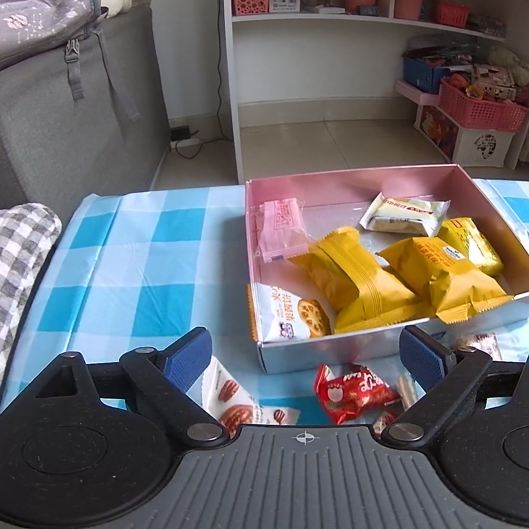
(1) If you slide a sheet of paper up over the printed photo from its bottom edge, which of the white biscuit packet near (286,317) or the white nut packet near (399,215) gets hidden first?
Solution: The white biscuit packet.
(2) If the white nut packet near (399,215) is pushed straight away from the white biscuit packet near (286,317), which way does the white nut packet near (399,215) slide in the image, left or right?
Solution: Right.
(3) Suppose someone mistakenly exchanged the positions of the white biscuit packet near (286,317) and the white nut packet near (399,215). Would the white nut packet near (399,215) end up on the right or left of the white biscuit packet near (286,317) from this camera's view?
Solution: Left.
